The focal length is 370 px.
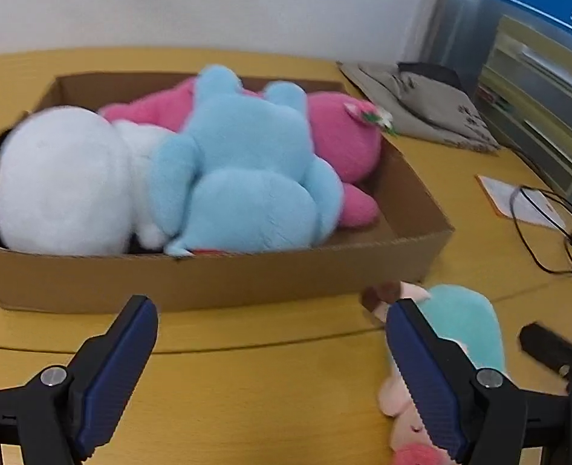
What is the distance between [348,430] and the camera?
0.262 metres

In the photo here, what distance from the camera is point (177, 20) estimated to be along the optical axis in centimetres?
74.8

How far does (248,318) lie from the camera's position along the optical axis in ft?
1.047

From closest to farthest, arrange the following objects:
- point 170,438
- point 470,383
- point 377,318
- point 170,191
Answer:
point 470,383 → point 170,438 → point 170,191 → point 377,318

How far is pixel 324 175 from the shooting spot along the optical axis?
34.0 cm

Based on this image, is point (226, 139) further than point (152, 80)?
No

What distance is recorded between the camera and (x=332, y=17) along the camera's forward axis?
2.744 feet

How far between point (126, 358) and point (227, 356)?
20.9 centimetres

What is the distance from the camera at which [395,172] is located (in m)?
0.430

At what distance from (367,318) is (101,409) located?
0.986 ft

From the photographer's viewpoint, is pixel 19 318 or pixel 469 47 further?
pixel 469 47

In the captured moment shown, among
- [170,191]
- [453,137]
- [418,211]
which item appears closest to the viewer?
[170,191]

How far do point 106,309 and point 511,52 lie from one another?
0.982 meters

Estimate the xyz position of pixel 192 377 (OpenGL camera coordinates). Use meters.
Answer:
(-0.071, -0.115, -0.270)

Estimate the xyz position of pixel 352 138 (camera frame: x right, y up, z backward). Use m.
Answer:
(0.075, 0.105, -0.407)

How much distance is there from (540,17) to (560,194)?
1.356ft

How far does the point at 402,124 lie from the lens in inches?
25.72

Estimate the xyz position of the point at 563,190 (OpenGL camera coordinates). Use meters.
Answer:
(0.615, 0.077, -0.652)

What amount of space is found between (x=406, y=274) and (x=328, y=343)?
0.112 metres

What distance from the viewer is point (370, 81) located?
76.9 cm

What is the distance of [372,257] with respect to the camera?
1.040 ft

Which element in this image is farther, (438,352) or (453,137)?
(453,137)

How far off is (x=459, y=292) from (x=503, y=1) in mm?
873
